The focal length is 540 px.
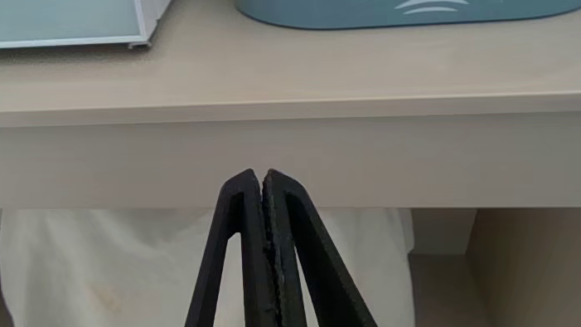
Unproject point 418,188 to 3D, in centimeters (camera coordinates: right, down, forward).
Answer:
(9.8, 2.1, 44.2)

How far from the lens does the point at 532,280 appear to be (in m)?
0.706

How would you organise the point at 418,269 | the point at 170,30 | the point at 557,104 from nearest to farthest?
the point at 557,104, the point at 170,30, the point at 418,269

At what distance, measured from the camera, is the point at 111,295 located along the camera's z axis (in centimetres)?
63.9

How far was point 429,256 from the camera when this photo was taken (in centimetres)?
92.4

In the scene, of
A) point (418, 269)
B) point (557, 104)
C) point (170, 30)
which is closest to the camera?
point (557, 104)

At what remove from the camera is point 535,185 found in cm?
44.5

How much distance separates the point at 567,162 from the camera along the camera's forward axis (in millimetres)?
431

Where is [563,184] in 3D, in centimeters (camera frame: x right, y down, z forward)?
(20.7, 1.8, 44.5)

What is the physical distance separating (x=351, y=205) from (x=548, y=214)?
34.2cm

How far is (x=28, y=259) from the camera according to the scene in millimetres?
612

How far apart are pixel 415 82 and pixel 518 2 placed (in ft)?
0.470

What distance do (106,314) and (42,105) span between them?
35.3cm

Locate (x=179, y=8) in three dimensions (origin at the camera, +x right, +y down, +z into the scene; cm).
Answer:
(-11.2, -15.2, 53.7)

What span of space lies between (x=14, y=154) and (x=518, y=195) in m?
0.405

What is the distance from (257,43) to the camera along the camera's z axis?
468mm

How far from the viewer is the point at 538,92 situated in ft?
1.275

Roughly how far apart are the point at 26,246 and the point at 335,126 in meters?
0.423

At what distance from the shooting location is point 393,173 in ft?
1.411

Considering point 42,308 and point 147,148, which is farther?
point 42,308

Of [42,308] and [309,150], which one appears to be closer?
[309,150]

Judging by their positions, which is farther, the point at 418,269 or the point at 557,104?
the point at 418,269

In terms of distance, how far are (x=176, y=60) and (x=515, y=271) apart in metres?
0.551
